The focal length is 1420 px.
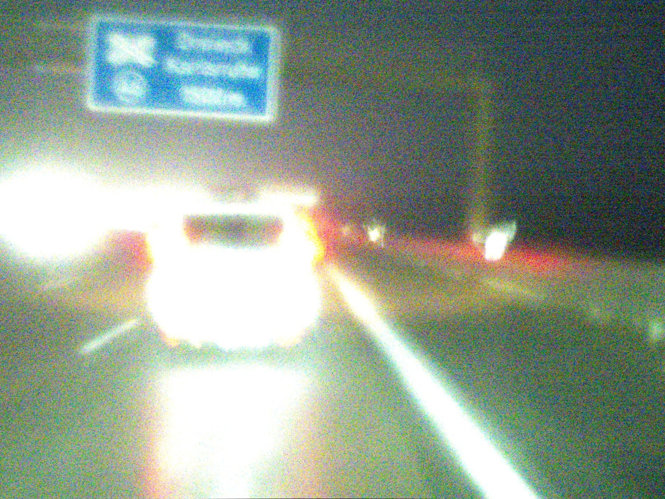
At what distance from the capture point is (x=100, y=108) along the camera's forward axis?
150 feet

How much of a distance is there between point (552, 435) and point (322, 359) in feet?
13.8

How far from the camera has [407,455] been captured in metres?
9.53

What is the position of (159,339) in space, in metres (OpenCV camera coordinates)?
(-1.76, 0.91, 14.50)

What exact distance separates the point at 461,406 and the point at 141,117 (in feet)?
115

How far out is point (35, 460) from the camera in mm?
9180

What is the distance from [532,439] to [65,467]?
3515mm

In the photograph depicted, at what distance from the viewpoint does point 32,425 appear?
10805mm

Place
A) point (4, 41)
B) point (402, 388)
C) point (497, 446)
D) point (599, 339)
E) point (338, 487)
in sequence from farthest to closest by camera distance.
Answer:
point (4, 41), point (599, 339), point (402, 388), point (497, 446), point (338, 487)

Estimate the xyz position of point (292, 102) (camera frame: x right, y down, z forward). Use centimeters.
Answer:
(-128, -469, 4584)

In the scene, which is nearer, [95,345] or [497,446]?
[497,446]

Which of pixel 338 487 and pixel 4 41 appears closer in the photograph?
pixel 338 487

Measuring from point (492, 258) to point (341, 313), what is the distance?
19.0 m

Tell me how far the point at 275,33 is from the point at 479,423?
36.0 m

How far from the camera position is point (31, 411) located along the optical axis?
448 inches

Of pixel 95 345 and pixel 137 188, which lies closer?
pixel 95 345

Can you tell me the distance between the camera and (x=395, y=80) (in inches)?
1813

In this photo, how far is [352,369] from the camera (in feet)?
49.1

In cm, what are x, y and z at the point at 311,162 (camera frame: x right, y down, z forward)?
(-68, -279, 4603)

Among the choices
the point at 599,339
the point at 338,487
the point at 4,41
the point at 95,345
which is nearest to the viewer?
the point at 338,487

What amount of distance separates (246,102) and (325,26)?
3496mm

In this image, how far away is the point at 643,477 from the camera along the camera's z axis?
29.3 ft

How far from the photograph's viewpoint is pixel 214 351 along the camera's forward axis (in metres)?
14.6
